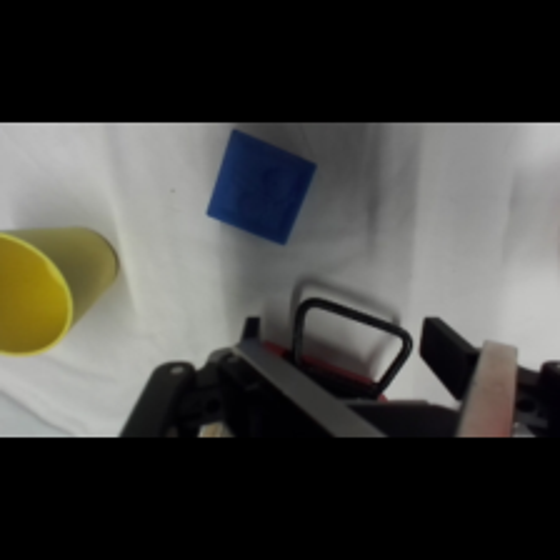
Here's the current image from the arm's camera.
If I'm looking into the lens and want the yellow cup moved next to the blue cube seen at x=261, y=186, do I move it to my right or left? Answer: Left.
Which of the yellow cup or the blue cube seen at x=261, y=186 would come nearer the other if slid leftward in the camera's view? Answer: The blue cube.
